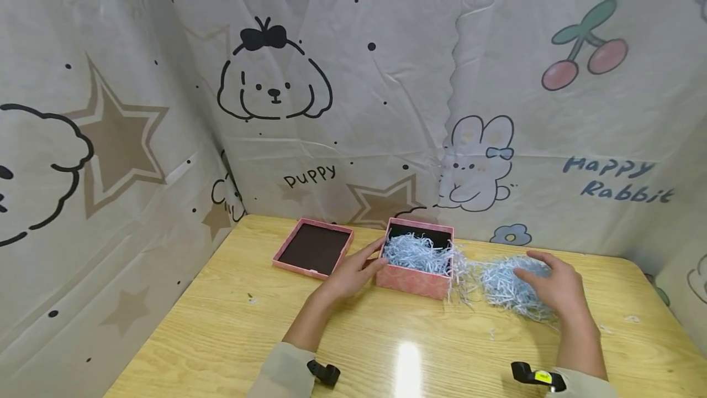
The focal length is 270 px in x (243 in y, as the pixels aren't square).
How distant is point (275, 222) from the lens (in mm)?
773

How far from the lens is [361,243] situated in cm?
69.8

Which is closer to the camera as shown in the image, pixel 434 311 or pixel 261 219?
pixel 434 311

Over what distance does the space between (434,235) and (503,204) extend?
0.614 ft

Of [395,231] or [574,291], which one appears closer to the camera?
[574,291]

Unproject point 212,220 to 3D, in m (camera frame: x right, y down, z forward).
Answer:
(-0.344, 0.055, 0.660)

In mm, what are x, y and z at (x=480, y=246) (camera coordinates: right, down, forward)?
(313, 129, 674)

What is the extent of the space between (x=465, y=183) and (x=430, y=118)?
7.42 inches

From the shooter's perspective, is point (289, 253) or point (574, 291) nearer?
point (574, 291)

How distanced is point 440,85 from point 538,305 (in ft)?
1.662

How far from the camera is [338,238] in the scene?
2.279 feet

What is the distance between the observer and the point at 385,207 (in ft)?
2.248

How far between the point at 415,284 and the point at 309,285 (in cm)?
23.2

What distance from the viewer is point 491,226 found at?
667 millimetres

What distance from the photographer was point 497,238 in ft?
2.236

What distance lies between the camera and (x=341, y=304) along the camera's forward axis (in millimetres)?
565

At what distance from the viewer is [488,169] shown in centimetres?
58.3

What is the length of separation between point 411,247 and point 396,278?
7.8 cm

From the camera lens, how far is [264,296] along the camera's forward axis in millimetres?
586

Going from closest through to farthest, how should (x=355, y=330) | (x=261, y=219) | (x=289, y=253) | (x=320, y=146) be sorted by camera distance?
(x=355, y=330), (x=320, y=146), (x=289, y=253), (x=261, y=219)

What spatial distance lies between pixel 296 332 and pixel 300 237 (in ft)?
0.969

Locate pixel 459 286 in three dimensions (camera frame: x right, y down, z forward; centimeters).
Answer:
(22.5, 20.6, 58.2)

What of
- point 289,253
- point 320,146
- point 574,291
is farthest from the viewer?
point 289,253
